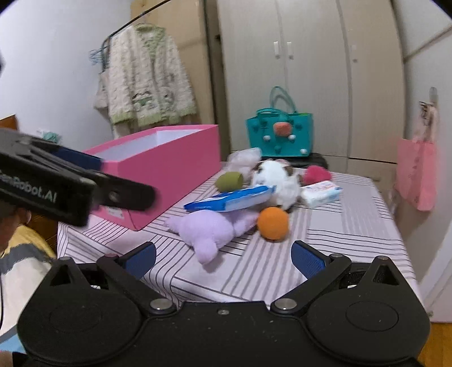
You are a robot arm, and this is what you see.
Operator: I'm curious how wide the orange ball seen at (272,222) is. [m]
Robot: roughly 0.041 meters
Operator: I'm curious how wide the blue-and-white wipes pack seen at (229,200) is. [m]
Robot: roughly 0.023 meters
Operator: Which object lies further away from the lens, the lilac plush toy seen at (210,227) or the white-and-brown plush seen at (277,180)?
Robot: the white-and-brown plush
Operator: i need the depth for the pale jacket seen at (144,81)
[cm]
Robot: roughly 97.6 centimeters
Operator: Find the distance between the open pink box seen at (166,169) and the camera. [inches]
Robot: roughly 13.3 inches
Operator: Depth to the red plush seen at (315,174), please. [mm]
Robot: roughly 372 millimeters
